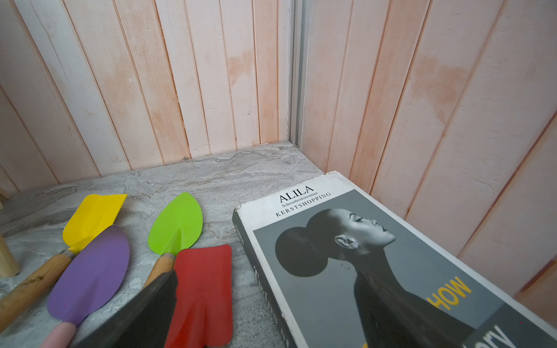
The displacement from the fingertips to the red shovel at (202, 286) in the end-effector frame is 0.070 m left, 0.107 m down and 0.072 m forward.
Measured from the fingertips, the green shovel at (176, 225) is 0.235 m away.
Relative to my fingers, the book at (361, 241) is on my right.
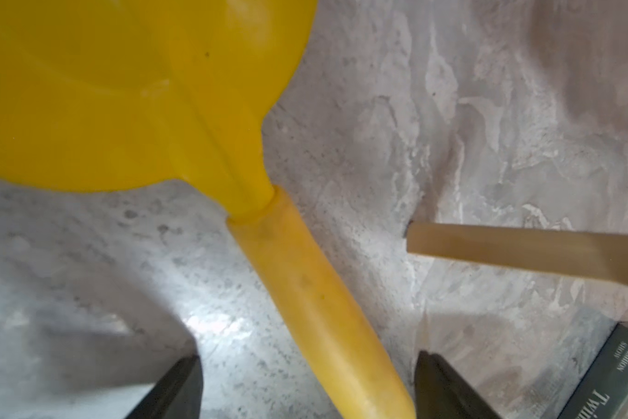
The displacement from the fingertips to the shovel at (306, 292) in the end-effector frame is 0.001 m left, 0.028 m up and 0.000 m forward.
